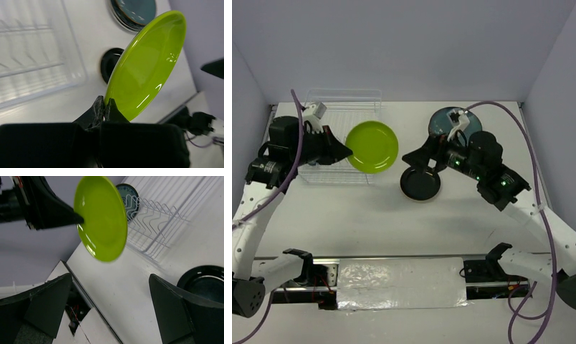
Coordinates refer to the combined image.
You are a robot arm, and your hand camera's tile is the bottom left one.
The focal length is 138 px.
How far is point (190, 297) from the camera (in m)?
0.083
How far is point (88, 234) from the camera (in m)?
0.294
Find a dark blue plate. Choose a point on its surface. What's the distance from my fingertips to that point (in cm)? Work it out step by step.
Where the fingertips would meet: pixel (109, 276), depth ≈ 14.9 cm
Dark blue plate: pixel (127, 198), depth ≈ 56.3 cm
Forward = object depth - fingertip depth = 56.3 - 14.9 = 41.4 cm
Right of the fingertips ≈ 5.8 cm
Down from the fingertips ≈ -26.6 cm
Straight-line distance = √(forward² + right² + down²) = √(41.4² + 5.8² + (-26.6)²) = 49.5 cm
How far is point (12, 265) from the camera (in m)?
0.674
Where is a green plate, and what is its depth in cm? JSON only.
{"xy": [101, 218], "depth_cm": 25.6}
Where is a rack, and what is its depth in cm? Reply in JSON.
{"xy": [157, 207], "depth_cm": 53.7}
